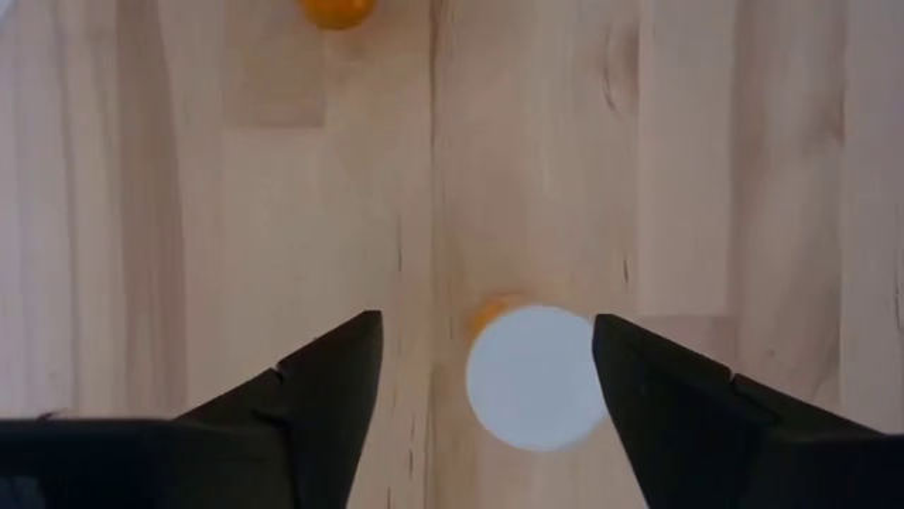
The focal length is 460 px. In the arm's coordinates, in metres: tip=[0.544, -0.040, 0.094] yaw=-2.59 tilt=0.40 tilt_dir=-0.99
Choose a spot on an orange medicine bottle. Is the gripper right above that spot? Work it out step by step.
Orange medicine bottle: at (534, 375)
Where the gripper would land: (491, 328)
Offset right in the image ≈ 0.013 m
Offset up in the image ≈ -0.014 m
Image right, in the arm's axes = (cos(yaw), sin(yaw)) = (cos(-2.59), sin(-2.59)) = (-0.852, -0.524)
Image up, in the arm's axes = (-sin(yaw), cos(yaw)) = (0.524, -0.852)
Move = offset right × image right + offset up × image up = 0.013 × (-0.852, -0.524) + (-0.014) × (0.524, -0.852) = (-0.018, 0.005) m
New position = tip + move = (0.544, -0.040) + (-0.018, 0.005) = (0.526, -0.035) m
Distance to move = √((-0.018)² + 0.005²) = 0.019 m
Lined up (within 0.02 m)? 0.019 < 0.02, so yes
